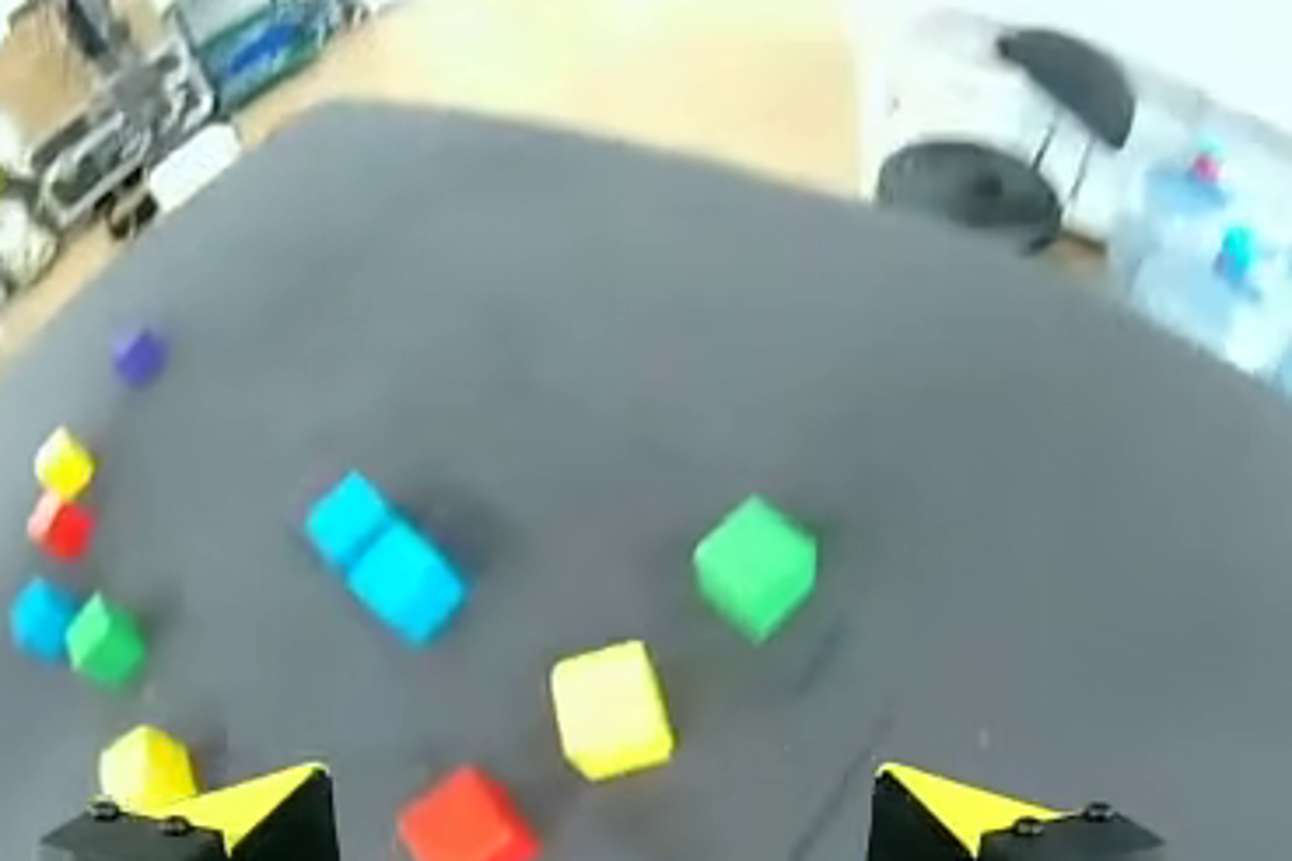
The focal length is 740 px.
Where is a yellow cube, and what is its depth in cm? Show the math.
Location: (610, 708)
Edge pixels: (594, 653), (626, 772)
Apparent size = √((626 - 594)² + (772 - 653)²) = 123 px
Actual size ≈ 4.1 cm
Depth = focal length · actual size / apparent size = 740 · 4.1 / 123 = 24.7 cm
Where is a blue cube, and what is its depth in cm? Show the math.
Location: (400, 579)
Edge pixels: (373, 550), (445, 621)
Apparent size = √((445 - 373)² + (621 - 550)²) = 101 px
Actual size ≈ 4.1 cm
Depth = focal length · actual size / apparent size = 740 · 4.1 / 101 = 30.0 cm
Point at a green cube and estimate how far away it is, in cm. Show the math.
Location: (758, 558)
Edge pixels: (716, 525), (796, 605)
Apparent size = √((796 - 716)² + (605 - 525)²) = 113 px
Actual size ≈ 4.0 cm
Depth = focal length · actual size / apparent size = 740 · 4.0 / 113 = 26.2 cm
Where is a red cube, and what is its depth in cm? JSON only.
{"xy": [460, 831], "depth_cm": 21.7}
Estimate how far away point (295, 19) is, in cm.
292.3
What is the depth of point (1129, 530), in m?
0.254
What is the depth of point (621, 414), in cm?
33.8
